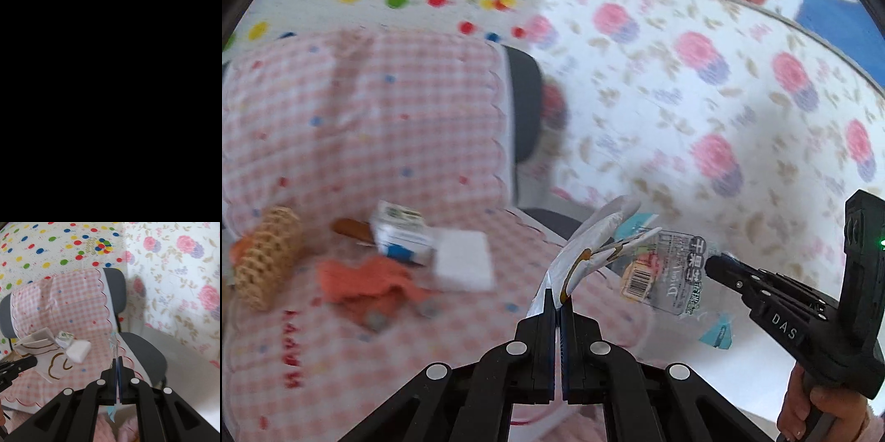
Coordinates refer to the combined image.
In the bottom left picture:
(1) which one is more distant the grey chair at [146, 352] or the white wrapper at [51, 362]
Solution: grey chair
(2) Need depth of the pink gingham cover at [62, 303] from the camera. Answer in centimeters. Leave out the unit.
Solution: 45.0
(3) i need the depth for the spot at pixel [168, 377]
Answer in centimeters. Leave out the unit.
Solution: 57.8
(4) Estimate depth: the spot at pixel [152, 319]. Answer in centimeters. Leave out the unit.
Solution: 63.8
(5) Tell me the distance from the viewpoint to the spot at pixel [76, 375]. Answer in centimeters. Leave out the unit.
Solution: 27.7
(6) Which is nearest the camera out of the spot at pixel [147, 258] and the spot at pixel [86, 350]?
Solution: spot at pixel [86, 350]
(7) Estimate how far from the lens the spot at pixel [48, 319] is. Answer in centimeters. Leave out the unit.
Solution: 45.0
(8) From where this photo was taken, how far away is the spot at pixel [182, 282]? Answer in centimeters. Leave out the unit.
Solution: 36.0
